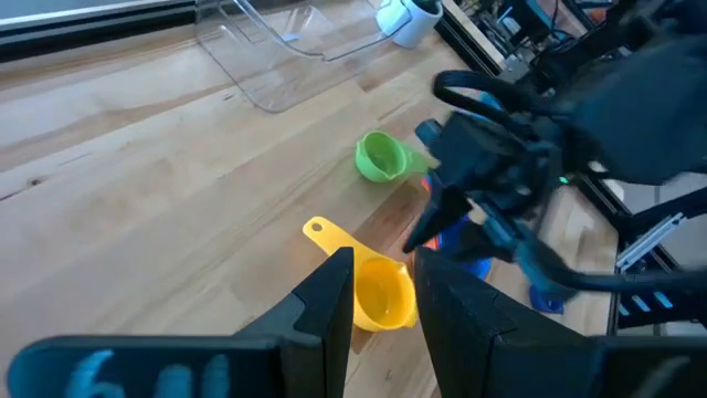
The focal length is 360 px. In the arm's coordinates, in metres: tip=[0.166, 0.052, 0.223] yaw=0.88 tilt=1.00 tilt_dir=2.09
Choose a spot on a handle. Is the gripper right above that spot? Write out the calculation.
Handle: pixel (327, 236)
Spot straight below the gripper: (226, 364)
Gap right in the picture: about 0.069 m
Gap up in the picture: about 0.118 m
Picture right, in the arm's axes = (cos(yaw), sin(yaw)) = (cos(0.88), sin(0.88)) = (0.637, 0.771)
Picture up, in the arm's axes = (-sin(yaw), cos(yaw)) = (-0.771, 0.637)
Move = gap right * picture right + gap up * picture up = 0.069 * (0.637, 0.771) + 0.118 * (-0.771, 0.637) = (-0.047, 0.128) m
Goal = tip + move = (0.166, 0.052) + (-0.047, 0.128) = (0.119, 0.180) m
Distance to move = sqrt((-0.047)^2 + 0.128^2) = 0.136 m
Lined up (within 0.02 m)? 0.136 >= 0.02, so no
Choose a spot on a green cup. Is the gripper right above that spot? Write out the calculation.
Green cup: pixel (387, 159)
Spot straight below the gripper: (226, 364)
Gap right in the picture: about 0.155 m
Gap up in the picture: about 0.258 m
Picture right, in the arm's axes = (cos(yaw), sin(yaw)) = (cos(0.88), sin(0.88)) = (0.637, 0.771)
Picture up, in the arm's axes = (-sin(yaw), cos(yaw)) = (-0.771, 0.637)
Move = gap right * picture right + gap up * picture up = 0.155 * (0.637, 0.771) + 0.258 * (-0.771, 0.637) = (-0.100, 0.284) m
Goal = tip + move = (0.166, 0.052) + (-0.100, 0.284) = (0.066, 0.336) m
Distance to move = sqrt((-0.100)^2 + 0.284^2) = 0.301 m
Lined up (within 0.02 m)? 0.301 >= 0.02, so no
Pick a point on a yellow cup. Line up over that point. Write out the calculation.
Yellow cup: pixel (383, 289)
Spot straight below the gripper: (226, 364)
Gap right in the picture: about 0.140 m
Gap up in the picture: about 0.080 m
Picture right, in the arm's axes = (cos(yaw), sin(yaw)) = (cos(0.88), sin(0.88)) = (0.637, 0.771)
Picture up, in the arm's axes = (-sin(yaw), cos(yaw)) = (-0.771, 0.637)
Move = gap right * picture right + gap up * picture up = 0.140 * (0.637, 0.771) + 0.080 * (-0.771, 0.637) = (0.028, 0.159) m
Goal = tip + move = (0.166, 0.052) + (0.028, 0.159) = (0.194, 0.211) m
Distance to move = sqrt(0.028^2 + 0.159^2) = 0.161 m
Lined up before the move (within 0.02 m)? 0.161 >= 0.02, so no
